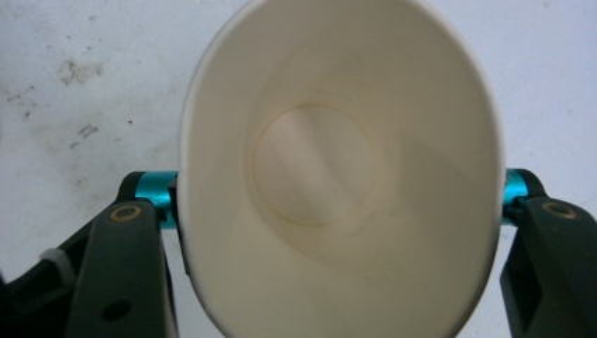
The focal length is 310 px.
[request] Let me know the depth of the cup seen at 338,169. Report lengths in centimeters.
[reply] 11.9
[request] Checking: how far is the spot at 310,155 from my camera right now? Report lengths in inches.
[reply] 4.6
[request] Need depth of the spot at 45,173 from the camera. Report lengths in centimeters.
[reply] 15.0
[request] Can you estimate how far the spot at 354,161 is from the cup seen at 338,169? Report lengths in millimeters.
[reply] 7
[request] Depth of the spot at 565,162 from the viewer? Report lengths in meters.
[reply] 0.169
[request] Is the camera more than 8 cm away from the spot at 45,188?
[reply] yep
